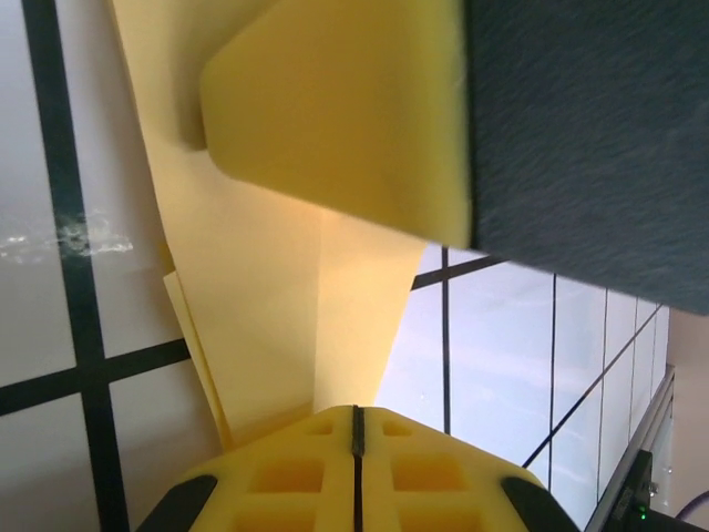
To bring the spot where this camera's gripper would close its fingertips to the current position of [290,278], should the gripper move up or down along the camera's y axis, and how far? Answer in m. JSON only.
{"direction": "up", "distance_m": 0.032}

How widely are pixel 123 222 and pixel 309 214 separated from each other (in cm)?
3.6

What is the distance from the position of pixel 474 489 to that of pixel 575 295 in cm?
20.7

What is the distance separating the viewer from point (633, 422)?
15.43 inches

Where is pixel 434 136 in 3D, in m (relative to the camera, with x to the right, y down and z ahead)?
(0.008, -0.013, 0.043)

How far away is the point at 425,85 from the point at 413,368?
0.100m

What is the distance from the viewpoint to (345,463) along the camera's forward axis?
6.8cm

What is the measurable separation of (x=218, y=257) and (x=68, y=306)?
2.4 cm

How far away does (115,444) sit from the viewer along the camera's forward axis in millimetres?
69

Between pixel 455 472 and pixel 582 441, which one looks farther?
pixel 582 441

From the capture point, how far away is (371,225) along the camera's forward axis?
10.8 cm

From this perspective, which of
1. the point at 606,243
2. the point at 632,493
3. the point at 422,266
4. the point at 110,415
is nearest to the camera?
the point at 606,243

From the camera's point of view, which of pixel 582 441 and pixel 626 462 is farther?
pixel 626 462

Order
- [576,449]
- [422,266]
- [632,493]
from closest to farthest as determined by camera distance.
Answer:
[422,266] < [576,449] < [632,493]

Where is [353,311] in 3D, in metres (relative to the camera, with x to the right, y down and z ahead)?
(0.000, 0.011, 0.107)

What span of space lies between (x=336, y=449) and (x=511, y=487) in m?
0.027

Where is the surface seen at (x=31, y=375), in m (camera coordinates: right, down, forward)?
(-0.045, 0.015, 0.060)

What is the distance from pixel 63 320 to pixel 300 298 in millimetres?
43

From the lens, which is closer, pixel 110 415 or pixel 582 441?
pixel 110 415

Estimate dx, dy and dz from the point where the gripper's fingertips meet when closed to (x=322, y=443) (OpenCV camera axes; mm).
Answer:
(-6, -5, -20)

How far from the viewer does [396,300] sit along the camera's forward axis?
119 mm

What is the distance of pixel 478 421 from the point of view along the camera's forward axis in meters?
0.162

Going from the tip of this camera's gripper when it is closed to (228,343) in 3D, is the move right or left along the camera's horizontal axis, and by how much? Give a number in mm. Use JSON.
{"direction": "left", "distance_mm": 24}

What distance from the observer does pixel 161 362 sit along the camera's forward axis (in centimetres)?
7.4

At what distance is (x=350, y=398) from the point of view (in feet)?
0.358

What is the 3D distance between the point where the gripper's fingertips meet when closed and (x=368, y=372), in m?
0.021

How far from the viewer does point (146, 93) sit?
0.066m
